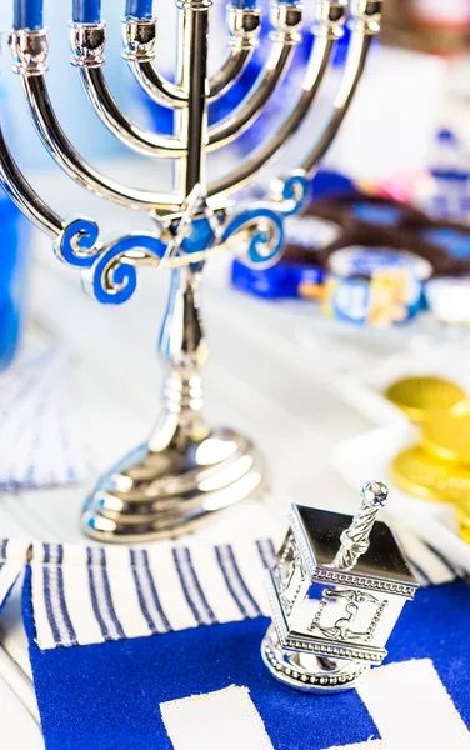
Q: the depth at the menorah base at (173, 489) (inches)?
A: 26.3 in from the camera.
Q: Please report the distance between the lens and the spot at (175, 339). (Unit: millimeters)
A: Roughly 669 mm.
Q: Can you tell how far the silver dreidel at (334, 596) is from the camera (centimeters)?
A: It's 57.3 cm away.
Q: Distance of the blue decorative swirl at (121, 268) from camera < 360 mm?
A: No
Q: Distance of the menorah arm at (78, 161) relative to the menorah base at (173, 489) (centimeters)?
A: Close to 14.7 cm.
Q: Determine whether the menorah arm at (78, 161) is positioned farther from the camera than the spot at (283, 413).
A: No
